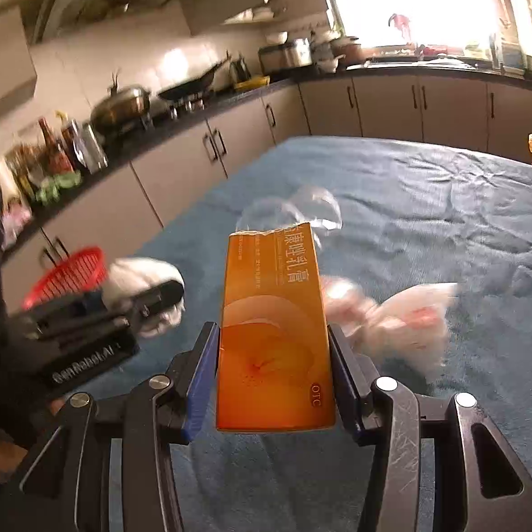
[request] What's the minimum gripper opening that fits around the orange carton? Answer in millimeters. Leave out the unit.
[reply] 45
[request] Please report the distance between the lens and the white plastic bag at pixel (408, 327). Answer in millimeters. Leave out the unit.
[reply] 135
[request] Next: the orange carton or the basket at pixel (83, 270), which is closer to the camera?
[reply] orange carton
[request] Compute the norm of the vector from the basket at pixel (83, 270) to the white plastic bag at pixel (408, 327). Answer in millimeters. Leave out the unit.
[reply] 521
